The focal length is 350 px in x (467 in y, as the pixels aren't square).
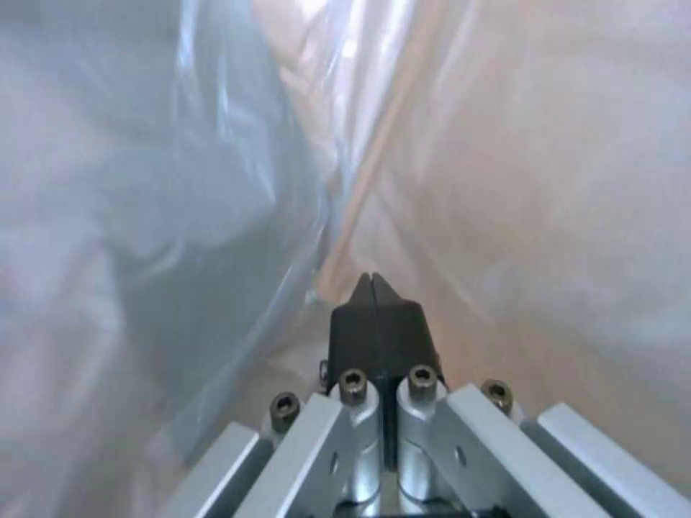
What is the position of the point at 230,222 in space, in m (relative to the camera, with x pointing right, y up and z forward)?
(-0.100, 0.025, 0.304)

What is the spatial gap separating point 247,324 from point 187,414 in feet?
0.239

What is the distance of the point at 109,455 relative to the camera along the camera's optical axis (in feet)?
0.795

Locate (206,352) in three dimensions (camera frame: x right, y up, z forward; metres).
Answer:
(-0.116, -0.057, 0.289)

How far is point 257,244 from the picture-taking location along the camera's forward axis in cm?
31.9

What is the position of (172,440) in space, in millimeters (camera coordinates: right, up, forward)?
(-132, -102, 263)

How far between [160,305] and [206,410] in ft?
0.238

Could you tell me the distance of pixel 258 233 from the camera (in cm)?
32.0

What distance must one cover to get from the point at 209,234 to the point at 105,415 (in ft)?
0.402

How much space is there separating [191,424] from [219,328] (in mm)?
60

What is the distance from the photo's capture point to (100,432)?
239 mm

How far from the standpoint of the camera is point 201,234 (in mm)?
289

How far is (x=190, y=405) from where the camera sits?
0.277 metres

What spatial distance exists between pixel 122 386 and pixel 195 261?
3.36 inches

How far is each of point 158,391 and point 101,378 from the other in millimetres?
39

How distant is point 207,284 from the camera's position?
11.45 inches

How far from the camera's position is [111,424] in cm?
24.4

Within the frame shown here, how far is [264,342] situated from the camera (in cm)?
31.8
